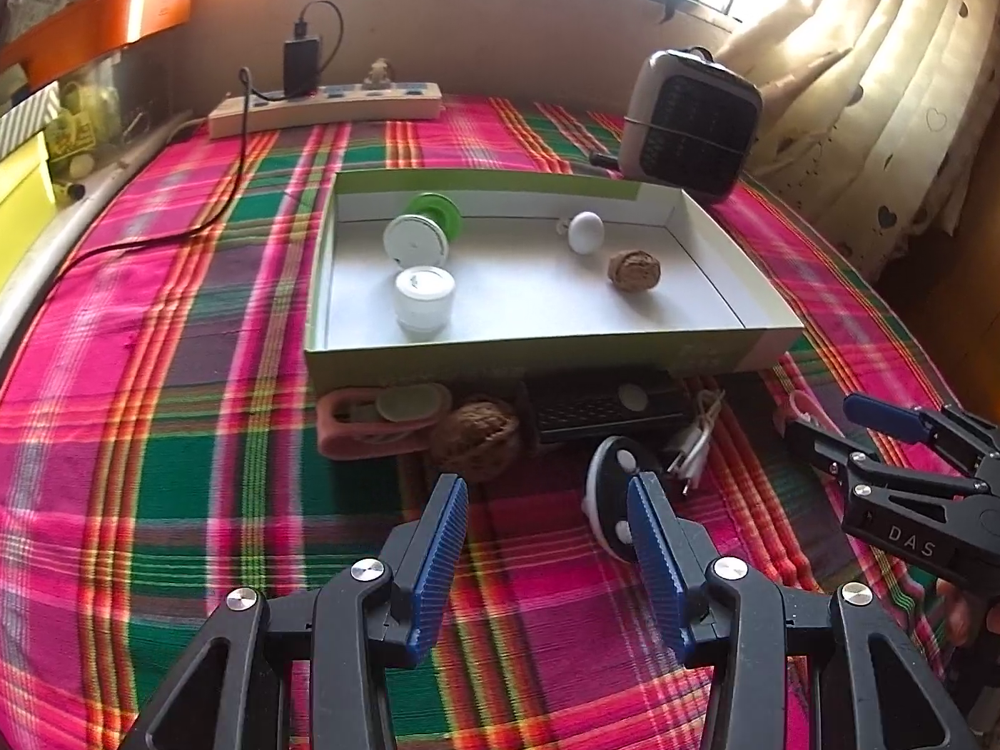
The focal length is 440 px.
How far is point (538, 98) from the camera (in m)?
0.528
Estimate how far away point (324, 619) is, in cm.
6.0
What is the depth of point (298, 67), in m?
0.306
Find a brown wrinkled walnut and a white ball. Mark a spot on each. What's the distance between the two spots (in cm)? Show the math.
Brown wrinkled walnut: pixel (635, 272), depth ≈ 22.8 cm
White ball: pixel (587, 230), depth ≈ 24.7 cm
Difference in the image plane ≈ 3.8 cm
Depth difference = 24.7 − 22.8 = 1.9 cm
Total distance = √(difference in the image plane² + depth difference²) = √(3.8² + 1.9²) = 4.2 cm
